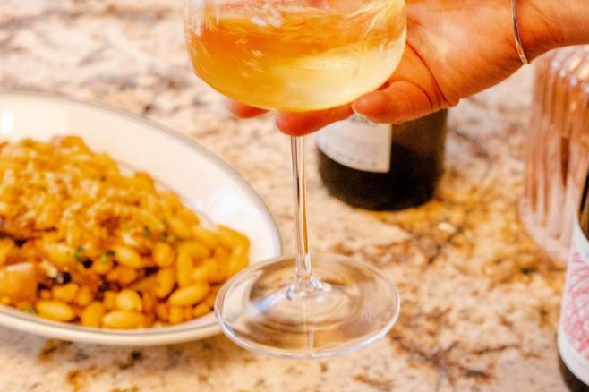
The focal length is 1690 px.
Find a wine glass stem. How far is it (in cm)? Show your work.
Position in the image: (301, 221)
Edges: (295, 137), (306, 293)
Span in pixels = sqrt((306 - 295)^2 + (293 - 137)^2) = 156 px
Physical span: about 7.3 cm
Distance from the camera = focal length * physical span / span in pixels = 1690 * 7.3 / 156 = 79.1 cm
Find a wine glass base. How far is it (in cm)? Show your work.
Position in the image: (307, 310)
Edges: (216, 311), (397, 303)
Span in pixels = sqrt((397 - 216)^2 + (311 - 303)^2) = 181 px
Physical span: about 8.8 cm
Distance from the camera = focal length * physical span / span in pixels = 1690 * 8.8 / 181 = 82.2 cm
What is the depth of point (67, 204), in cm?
85.3
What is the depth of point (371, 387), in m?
0.83
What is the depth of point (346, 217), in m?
0.94
